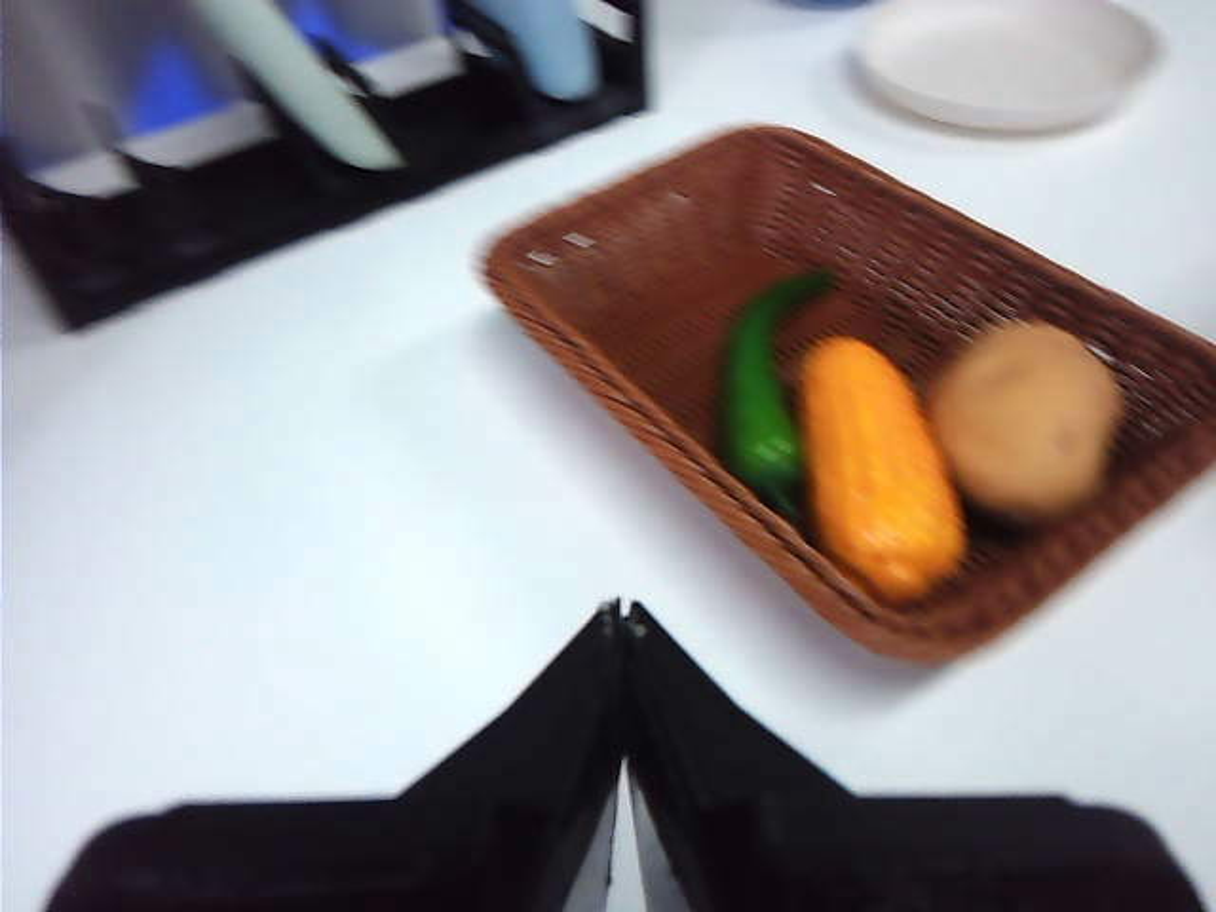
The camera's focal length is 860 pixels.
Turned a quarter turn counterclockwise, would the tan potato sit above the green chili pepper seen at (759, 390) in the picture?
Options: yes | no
yes
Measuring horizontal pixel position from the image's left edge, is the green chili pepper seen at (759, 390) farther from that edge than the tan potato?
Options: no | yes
no
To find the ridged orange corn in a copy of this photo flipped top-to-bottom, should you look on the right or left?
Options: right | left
right
